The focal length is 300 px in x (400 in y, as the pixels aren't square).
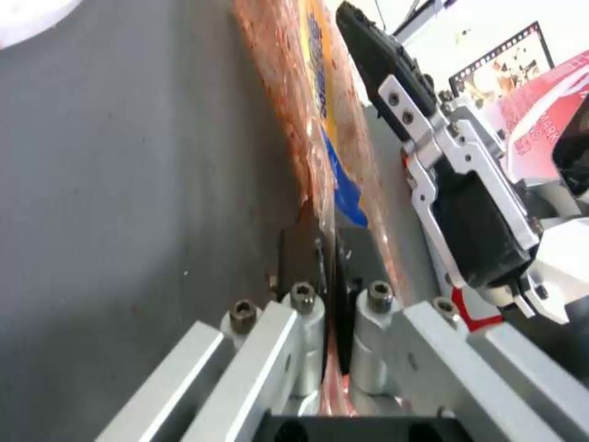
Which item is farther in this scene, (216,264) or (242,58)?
(242,58)

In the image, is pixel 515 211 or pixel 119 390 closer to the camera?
pixel 119 390

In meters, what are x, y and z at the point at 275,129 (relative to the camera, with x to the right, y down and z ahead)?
(-0.012, -0.045, 0.194)

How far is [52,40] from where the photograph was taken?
0.10 m

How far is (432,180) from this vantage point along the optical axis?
0.16m

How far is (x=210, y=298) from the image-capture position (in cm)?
11.6

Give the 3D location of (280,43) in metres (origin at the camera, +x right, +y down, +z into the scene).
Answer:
(-0.008, -0.075, 0.169)

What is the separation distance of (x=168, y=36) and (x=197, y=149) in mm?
45

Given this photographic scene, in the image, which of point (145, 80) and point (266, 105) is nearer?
point (145, 80)

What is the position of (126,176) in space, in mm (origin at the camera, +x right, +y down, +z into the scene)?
(-58, -12, 103)

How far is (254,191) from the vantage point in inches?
6.16

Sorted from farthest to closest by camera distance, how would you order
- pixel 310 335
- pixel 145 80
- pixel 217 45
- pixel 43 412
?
pixel 217 45 > pixel 145 80 > pixel 310 335 > pixel 43 412

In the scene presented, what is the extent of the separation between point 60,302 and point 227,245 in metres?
0.06

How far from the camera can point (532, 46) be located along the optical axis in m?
1.30

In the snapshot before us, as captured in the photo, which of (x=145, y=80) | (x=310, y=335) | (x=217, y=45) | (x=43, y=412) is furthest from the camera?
(x=217, y=45)

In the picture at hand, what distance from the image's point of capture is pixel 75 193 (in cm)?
8.9

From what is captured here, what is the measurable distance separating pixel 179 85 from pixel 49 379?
3.92 inches

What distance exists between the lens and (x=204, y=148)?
137mm

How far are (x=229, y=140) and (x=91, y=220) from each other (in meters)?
0.07

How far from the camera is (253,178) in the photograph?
0.16 m

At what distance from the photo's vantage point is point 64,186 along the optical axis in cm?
8.7

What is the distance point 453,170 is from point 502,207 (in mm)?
26

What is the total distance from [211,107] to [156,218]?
0.196 ft
